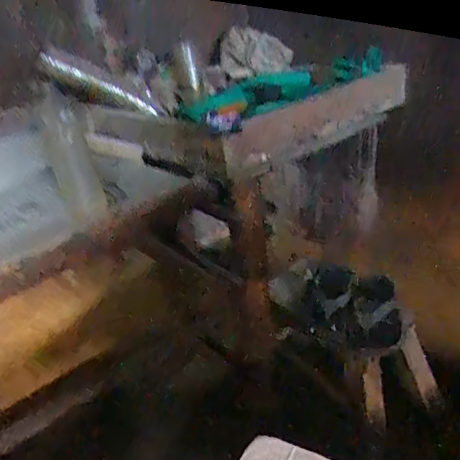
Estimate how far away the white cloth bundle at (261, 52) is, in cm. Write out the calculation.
Endpoints: (219, 52), (293, 52)
Physical size ≈ 17.8 cm
Size in the image = 293 - 219 = 74 px
Focal length ≈ 450 px
Depth = focal length × physical size / size in the image = 450 × 17.8 / 74 = 108.2 cm
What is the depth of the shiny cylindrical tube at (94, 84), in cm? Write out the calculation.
Endpoints: (40, 53), (163, 114)
Physical size ≈ 30.1 cm
Size in the image = √((163 - 40)² + (114 - 53)²) = 137 px
Depth = focal length × physical size / size in the image = 450 × 30.1 / 137 = 98.9 cm
